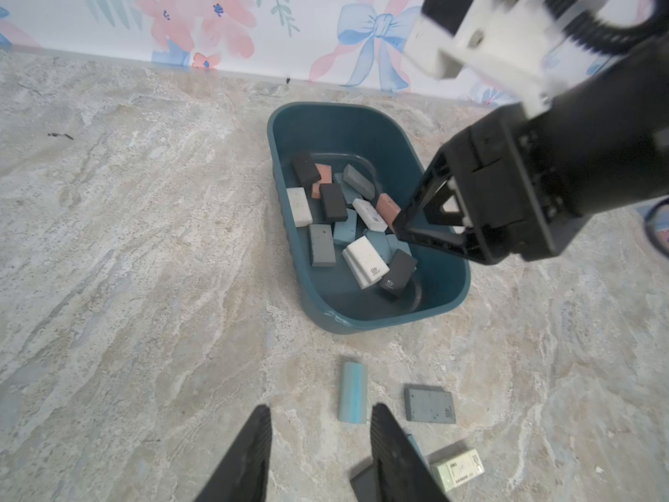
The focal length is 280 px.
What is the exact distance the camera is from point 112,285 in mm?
236

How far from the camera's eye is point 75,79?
0.325 meters

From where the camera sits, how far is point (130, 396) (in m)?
0.204

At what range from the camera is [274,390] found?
0.234 meters

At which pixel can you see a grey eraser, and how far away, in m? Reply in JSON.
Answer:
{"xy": [430, 405], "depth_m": 0.257}

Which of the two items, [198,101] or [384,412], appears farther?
[198,101]

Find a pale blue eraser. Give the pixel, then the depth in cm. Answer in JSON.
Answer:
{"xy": [353, 393], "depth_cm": 23.8}

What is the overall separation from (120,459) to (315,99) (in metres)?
0.445

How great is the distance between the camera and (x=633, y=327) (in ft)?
1.285

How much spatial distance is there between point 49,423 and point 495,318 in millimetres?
414

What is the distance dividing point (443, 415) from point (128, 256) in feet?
1.038

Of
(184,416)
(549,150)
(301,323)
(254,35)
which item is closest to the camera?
(549,150)

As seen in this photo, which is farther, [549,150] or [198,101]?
[198,101]

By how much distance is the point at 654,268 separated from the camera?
0.467 m

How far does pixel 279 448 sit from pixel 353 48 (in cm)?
51.5

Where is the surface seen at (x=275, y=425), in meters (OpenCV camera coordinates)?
(-0.048, 0.131, 0.223)

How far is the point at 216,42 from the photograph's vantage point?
40.2 cm

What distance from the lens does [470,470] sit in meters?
0.239

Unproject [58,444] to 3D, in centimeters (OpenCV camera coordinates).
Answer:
(-18.9, 12.4, 18.1)
